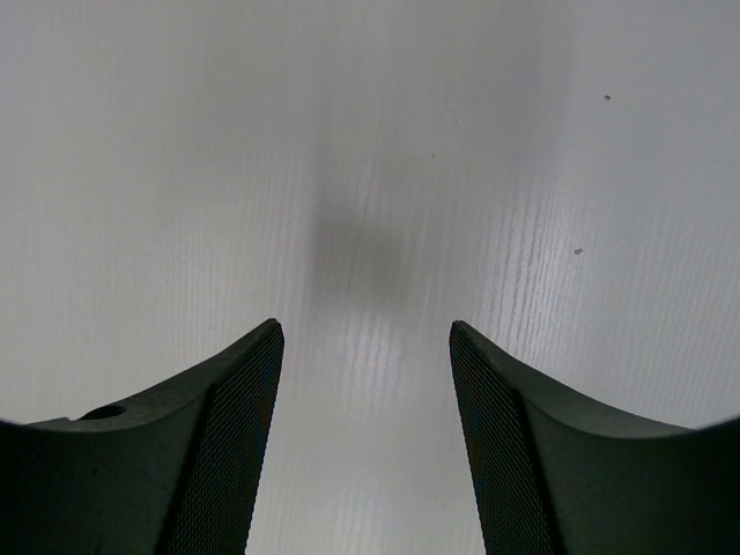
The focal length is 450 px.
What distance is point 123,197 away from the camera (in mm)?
234

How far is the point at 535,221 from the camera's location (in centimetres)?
21.8

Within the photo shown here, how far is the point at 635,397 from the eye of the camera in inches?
9.00

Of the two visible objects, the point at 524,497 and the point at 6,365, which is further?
the point at 6,365

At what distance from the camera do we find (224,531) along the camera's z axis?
0.306 ft

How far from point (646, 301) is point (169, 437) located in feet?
0.737

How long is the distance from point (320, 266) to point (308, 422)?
0.287 ft

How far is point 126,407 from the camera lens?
78 millimetres

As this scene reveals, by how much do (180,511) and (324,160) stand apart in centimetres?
17.6

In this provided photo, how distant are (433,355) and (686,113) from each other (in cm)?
16.3

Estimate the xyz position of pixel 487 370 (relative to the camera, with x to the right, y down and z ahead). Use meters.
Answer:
(0.026, 0.021, 0.102)

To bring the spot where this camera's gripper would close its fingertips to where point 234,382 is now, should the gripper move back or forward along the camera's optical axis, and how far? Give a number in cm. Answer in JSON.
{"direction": "back", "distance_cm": 5.1}

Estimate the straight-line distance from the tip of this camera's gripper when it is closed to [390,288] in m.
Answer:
0.082

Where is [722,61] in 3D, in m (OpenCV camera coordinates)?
(0.155, -0.095, 0.199)

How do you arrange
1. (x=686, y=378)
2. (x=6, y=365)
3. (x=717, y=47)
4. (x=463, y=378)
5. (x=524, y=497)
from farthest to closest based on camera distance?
1. (x=6, y=365)
2. (x=686, y=378)
3. (x=717, y=47)
4. (x=463, y=378)
5. (x=524, y=497)

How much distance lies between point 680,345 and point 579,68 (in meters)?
0.142

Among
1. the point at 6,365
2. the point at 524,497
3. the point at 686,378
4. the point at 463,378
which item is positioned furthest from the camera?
the point at 6,365

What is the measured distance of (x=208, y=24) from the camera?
0.214 m

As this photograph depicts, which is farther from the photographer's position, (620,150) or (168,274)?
(168,274)

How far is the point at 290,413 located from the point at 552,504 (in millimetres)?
200

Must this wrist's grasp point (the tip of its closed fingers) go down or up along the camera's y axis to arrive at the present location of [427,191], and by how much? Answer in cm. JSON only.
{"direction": "up", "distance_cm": 5.9}

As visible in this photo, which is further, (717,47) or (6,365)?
(6,365)

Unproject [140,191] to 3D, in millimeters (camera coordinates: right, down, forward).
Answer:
(-119, -44, 232)

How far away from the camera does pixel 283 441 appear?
252mm

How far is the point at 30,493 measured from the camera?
4.5cm

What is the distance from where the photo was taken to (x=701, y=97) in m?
0.202

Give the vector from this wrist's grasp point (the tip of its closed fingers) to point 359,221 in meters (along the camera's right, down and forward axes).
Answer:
(-0.004, -0.046, 0.076)
